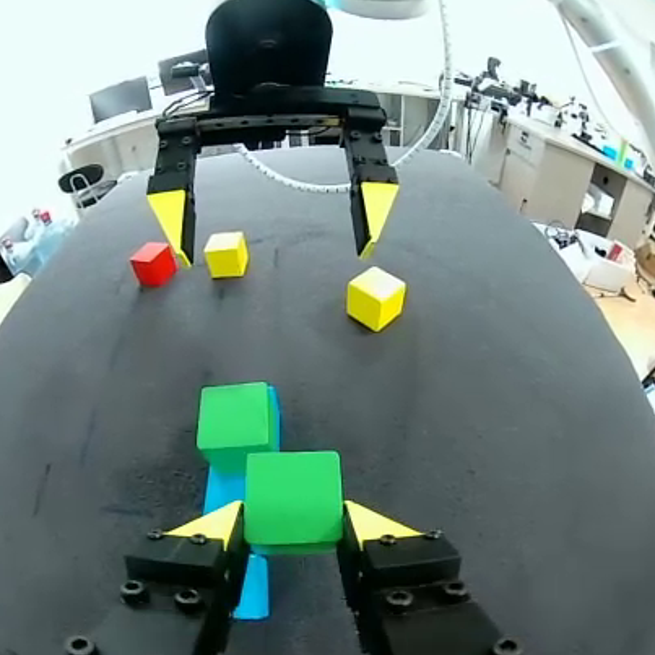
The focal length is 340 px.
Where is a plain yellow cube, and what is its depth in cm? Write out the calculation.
Pixel: (374, 298)
Edge pixels: (360, 323), (389, 273)
Apparent size = √((389 - 360)² + (323 - 273)²) = 58 px
True size ≈ 4.2 cm
Depth = focal length × true size / apparent size = 340 × 4.2 / 58 = 24.6 cm
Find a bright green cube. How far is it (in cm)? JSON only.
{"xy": [293, 496], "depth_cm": 10.4}
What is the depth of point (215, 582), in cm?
6.6
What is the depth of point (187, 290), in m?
0.30
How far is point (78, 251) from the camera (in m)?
0.38
